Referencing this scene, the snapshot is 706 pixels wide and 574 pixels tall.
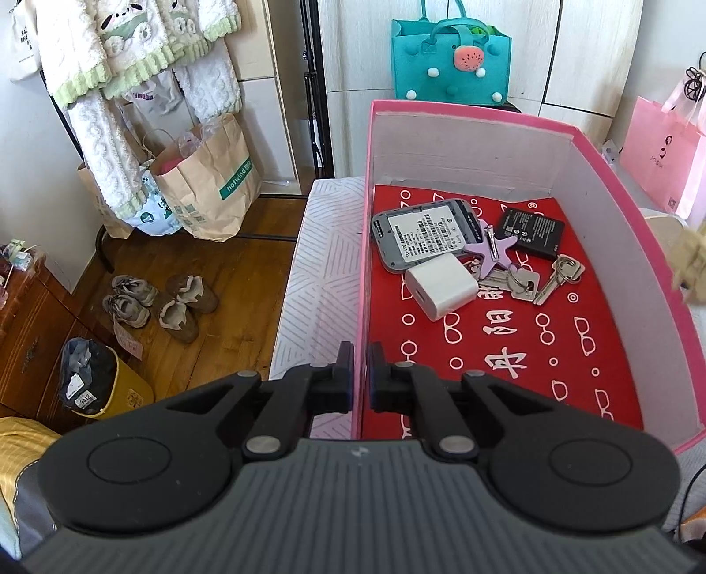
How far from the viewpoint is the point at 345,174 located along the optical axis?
112.8cm

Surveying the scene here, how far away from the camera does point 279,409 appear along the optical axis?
0.074 metres

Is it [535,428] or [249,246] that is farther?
[249,246]

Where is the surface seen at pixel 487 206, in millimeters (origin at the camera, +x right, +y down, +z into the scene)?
(130, -65, 309)

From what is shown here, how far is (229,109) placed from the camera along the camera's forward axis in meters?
0.931

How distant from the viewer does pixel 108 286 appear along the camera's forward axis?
1.068 meters

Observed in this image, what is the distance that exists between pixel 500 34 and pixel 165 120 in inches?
45.49

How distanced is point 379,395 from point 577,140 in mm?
302

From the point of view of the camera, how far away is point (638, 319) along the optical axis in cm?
17.4

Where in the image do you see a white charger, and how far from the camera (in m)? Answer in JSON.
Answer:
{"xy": [441, 285], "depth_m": 0.238}

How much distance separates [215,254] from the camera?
1.176m

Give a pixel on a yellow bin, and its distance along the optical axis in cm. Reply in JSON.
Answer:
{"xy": [102, 384], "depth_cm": 59.4}

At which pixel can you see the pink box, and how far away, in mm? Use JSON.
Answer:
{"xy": [618, 186], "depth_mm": 197}

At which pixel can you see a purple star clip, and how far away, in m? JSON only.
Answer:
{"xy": [496, 249], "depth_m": 0.266}

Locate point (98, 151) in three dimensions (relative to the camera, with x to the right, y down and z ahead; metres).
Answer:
(-0.576, -0.268, 0.529)

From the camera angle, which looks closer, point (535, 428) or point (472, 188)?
point (535, 428)

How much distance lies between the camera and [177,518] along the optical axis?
37 mm

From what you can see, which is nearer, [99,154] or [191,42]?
[99,154]

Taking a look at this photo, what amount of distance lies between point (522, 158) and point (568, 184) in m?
0.055

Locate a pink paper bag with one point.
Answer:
(662, 159)

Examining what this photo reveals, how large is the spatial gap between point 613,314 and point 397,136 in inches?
9.56

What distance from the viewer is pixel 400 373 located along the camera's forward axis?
100 millimetres

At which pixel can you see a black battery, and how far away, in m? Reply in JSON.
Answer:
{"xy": [529, 232], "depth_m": 0.273}
